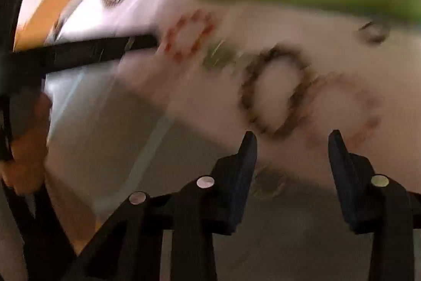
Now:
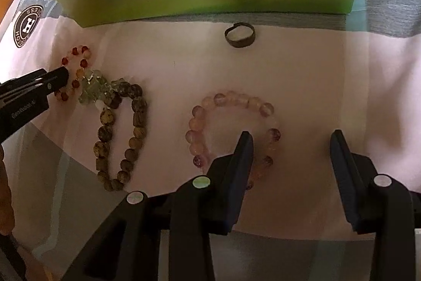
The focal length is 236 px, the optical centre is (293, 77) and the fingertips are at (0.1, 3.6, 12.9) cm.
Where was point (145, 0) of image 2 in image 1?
out of view
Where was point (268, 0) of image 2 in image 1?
[384, 7]
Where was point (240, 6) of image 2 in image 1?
[359, 7]
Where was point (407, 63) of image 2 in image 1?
out of view
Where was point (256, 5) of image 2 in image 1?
[372, 10]
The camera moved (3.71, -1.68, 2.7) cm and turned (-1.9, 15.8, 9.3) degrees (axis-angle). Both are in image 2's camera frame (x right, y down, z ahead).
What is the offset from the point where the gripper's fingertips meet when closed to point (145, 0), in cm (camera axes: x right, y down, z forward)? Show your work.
Same point in image 1: out of view, so can't triangulate
Depth by eye ≈ 14.9 cm
Right of the camera ≈ -11.4 cm
Down from the camera ≈ -5.9 cm
Offset = (right, down, depth) - fingertips = (-11.4, -5.9, 14.9) - (0.1, 3.6, 12.9) = (-11.5, -9.5, 2.0) cm
Between the fingers? no
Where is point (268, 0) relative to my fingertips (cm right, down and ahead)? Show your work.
Same point in image 1: (384, 7)
Lens distortion: too large to triangulate
Depth by eye ≈ 15.4 cm
Right of the camera ≈ -1.7 cm
Down from the camera ≈ -5.3 cm
Offset = (right, down, depth) - fingertips = (-1.7, -5.3, 15.4) - (0.1, 3.6, 12.9) = (-1.8, -8.9, 2.5) cm
Between the fingers? no
